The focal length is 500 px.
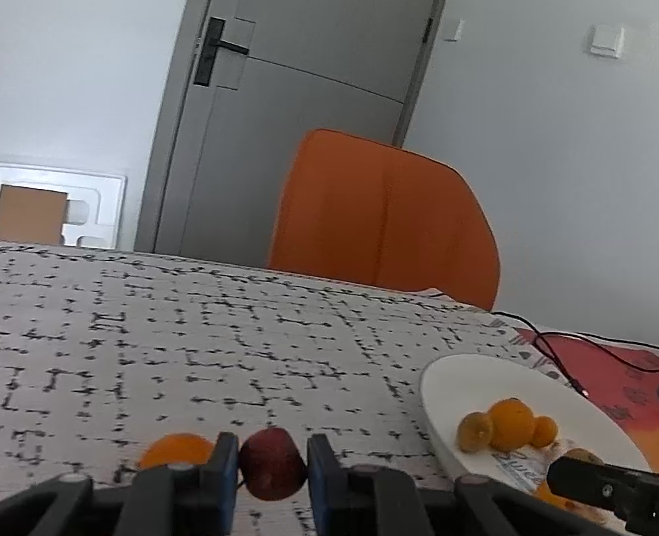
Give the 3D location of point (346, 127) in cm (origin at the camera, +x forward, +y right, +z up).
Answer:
(178.3, 6.8, 52.0)

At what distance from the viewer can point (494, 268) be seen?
3.009 feet

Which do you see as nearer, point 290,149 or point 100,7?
point 100,7

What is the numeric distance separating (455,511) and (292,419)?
0.715ft

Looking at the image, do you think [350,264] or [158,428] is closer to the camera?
[158,428]

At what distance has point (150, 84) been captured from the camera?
4.867 feet

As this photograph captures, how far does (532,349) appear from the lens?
0.541 meters

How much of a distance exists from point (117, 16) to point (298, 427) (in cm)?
155.3

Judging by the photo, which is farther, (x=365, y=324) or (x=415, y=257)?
(x=415, y=257)

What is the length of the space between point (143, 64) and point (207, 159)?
15.83 inches

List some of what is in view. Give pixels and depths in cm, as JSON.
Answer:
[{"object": "tabletop", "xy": [28, 350], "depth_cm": 27.6}, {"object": "orange chair", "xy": [384, 217], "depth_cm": 89.2}, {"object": "small dark-red fruit", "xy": [272, 465], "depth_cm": 12.4}, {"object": "grey door", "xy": [308, 77], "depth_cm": 166.1}]

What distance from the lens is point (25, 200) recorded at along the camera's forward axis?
1.410 metres

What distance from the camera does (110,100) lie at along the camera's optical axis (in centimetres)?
145.4

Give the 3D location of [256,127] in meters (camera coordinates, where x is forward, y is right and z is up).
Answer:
(1.667, -0.245, 0.493)

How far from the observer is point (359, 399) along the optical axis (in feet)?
1.134

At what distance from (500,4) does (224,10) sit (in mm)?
906

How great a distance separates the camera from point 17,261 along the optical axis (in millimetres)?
388

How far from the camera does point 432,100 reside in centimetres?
172.4
